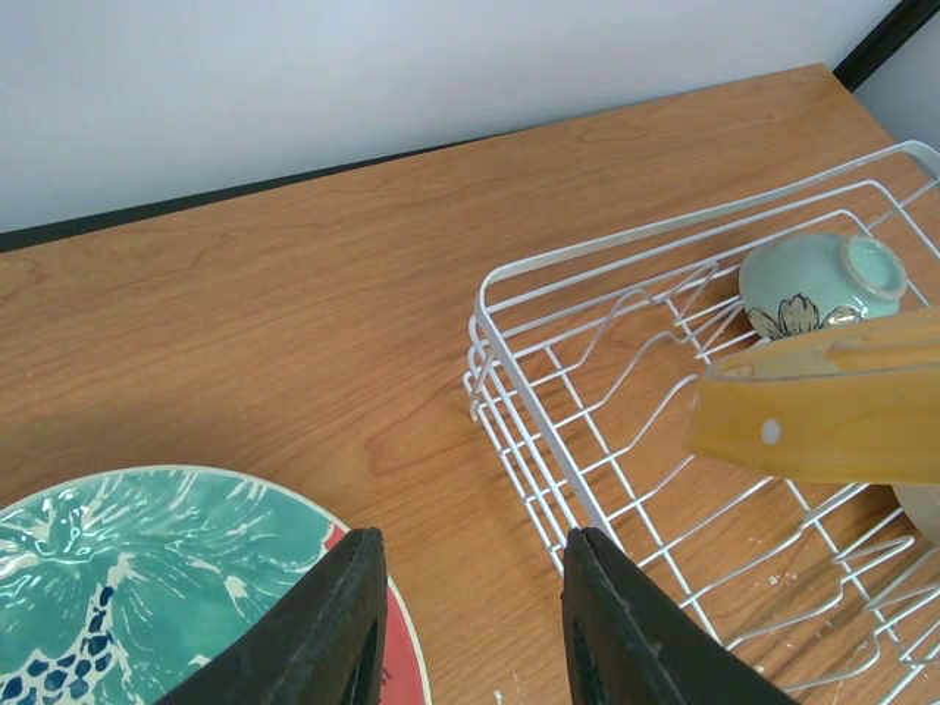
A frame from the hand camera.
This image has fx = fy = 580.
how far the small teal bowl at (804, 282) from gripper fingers ~0.387m
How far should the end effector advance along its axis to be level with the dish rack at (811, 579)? ~0.206m
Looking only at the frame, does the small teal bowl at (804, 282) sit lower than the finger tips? No
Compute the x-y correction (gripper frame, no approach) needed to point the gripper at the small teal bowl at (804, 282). 0.229m to the right, 0.048m down
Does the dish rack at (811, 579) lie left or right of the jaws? Right
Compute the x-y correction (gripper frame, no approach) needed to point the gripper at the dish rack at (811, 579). 0.222m to the right, 0.217m down
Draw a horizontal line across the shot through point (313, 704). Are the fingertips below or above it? Above
